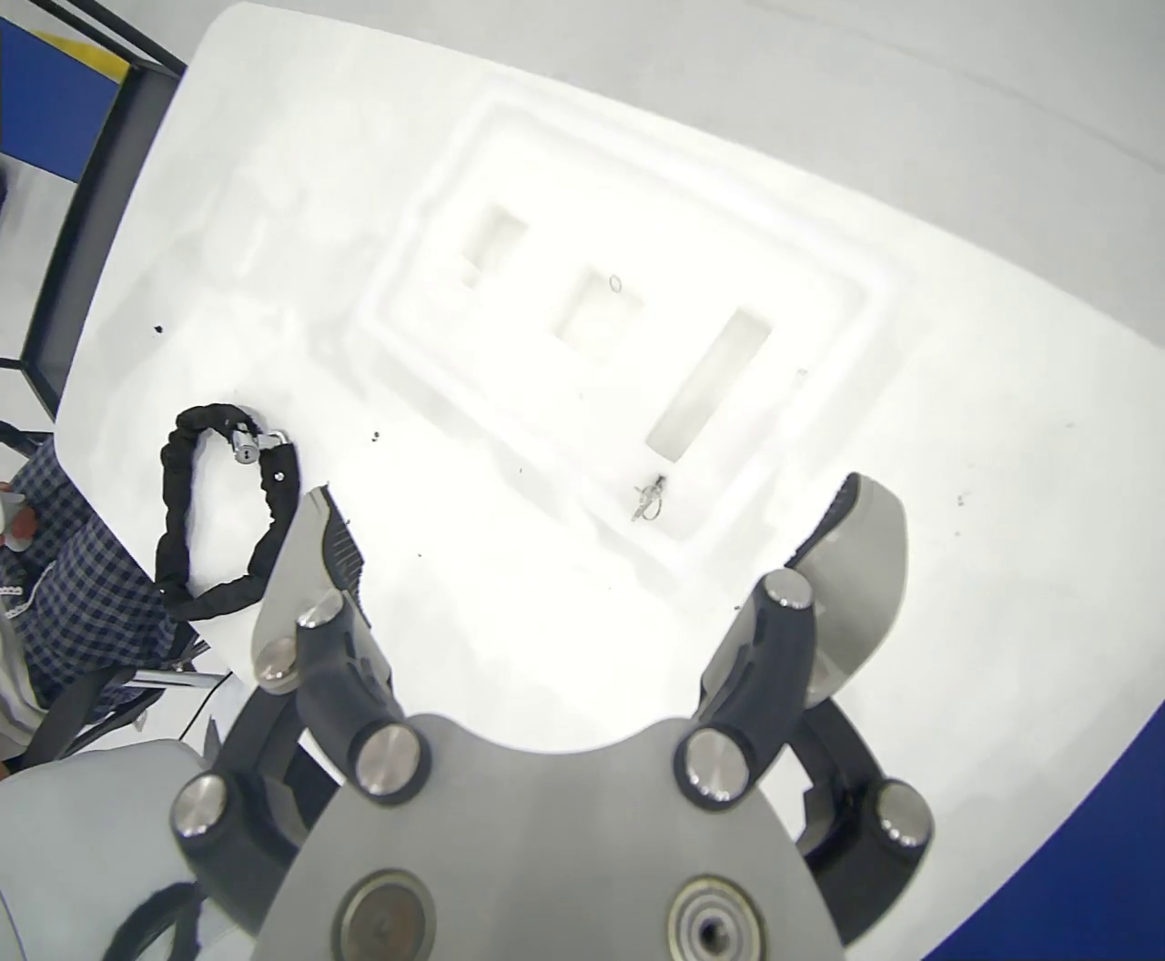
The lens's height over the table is 298 millimetres.
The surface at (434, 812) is 253 millimetres above the table.
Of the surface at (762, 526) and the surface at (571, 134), the surface at (571, 134) is higher.
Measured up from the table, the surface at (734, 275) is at 28 millimetres.
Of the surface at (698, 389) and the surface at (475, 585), the surface at (698, 389) is higher.
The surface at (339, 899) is 263 millimetres above the table.
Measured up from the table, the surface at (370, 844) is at 258 millimetres.
